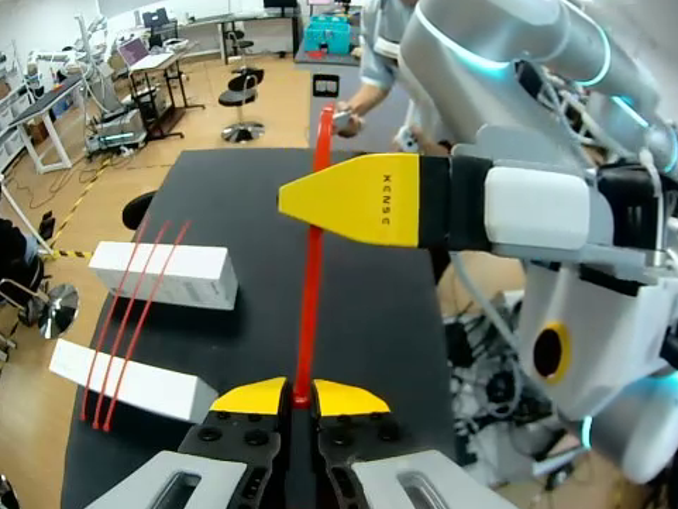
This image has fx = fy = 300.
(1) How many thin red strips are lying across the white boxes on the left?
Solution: Three strips
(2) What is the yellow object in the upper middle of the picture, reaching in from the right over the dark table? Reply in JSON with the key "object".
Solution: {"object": "robot gripper finger"}
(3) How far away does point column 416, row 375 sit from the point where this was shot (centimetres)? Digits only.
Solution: 47.8
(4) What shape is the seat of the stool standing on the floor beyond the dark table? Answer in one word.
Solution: Round
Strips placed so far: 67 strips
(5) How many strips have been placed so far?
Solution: So far, 67 strips have been placed.
